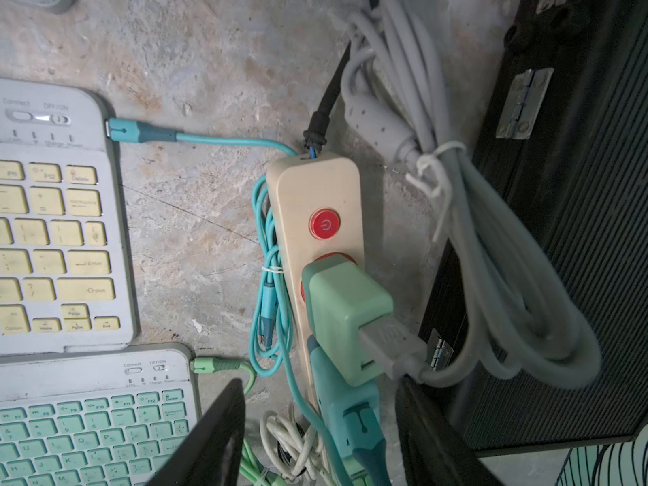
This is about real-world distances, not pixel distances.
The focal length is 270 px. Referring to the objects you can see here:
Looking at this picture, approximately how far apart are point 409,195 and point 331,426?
0.471 feet

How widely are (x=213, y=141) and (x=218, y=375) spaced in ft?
0.538

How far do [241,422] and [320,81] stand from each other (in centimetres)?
16.2

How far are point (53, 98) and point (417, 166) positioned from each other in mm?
177

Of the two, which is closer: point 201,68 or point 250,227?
point 201,68

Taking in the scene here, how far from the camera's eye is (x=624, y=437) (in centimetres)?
24.8

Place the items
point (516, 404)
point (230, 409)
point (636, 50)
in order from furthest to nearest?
1. point (516, 404)
2. point (636, 50)
3. point (230, 409)

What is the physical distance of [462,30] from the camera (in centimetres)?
16.7

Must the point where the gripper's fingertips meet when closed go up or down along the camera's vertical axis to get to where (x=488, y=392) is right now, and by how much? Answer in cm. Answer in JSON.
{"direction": "down", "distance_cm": 4.5}

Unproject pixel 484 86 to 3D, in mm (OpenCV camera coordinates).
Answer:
(104, -95, 181)

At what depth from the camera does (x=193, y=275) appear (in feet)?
0.593

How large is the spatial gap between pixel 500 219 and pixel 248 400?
0.224 meters

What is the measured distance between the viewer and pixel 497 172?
6.62 inches

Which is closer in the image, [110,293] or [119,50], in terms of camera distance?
[119,50]

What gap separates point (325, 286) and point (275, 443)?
0.165m

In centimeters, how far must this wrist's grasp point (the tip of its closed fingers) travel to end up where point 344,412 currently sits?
5.6

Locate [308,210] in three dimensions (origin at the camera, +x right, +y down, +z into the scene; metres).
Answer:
(-0.009, -0.016, 0.149)

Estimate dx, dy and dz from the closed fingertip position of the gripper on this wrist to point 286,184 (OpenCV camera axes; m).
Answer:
(-0.017, -0.078, 0.044)

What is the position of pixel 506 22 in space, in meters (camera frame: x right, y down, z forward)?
(0.111, -0.127, 0.170)

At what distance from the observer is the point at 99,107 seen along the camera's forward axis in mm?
136

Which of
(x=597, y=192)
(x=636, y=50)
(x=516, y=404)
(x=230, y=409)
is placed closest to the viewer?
(x=230, y=409)

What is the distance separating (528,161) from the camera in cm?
15.1

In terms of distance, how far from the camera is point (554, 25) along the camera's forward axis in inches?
5.59

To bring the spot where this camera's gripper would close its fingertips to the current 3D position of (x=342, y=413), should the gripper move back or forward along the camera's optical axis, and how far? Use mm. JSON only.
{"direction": "forward", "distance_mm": 44}

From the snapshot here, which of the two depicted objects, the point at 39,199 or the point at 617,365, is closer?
the point at 39,199

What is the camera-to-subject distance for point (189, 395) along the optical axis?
208 millimetres

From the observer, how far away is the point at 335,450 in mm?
138
